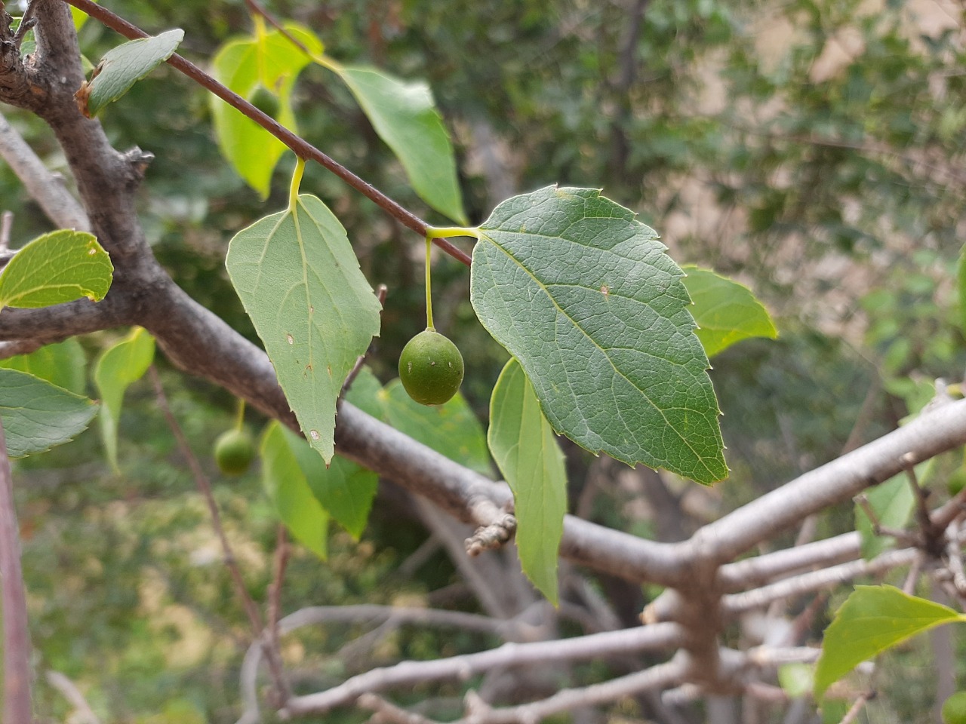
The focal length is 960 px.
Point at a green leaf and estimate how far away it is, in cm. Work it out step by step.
Location: (600, 328)
Edges: (510, 200), (707, 482)
Span in pixels = √((707 - 510)² + (482 - 200)²) = 344 px
Actual span ≈ 3.8 cm
Distance from the camera = focal length × actual span / span in pixels = 960 × 3.8 / 344 = 10.6 cm
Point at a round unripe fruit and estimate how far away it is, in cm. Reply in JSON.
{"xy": [431, 368], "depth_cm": 12.0}
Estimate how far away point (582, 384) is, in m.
0.105
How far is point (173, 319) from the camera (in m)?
0.126
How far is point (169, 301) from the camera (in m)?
0.126
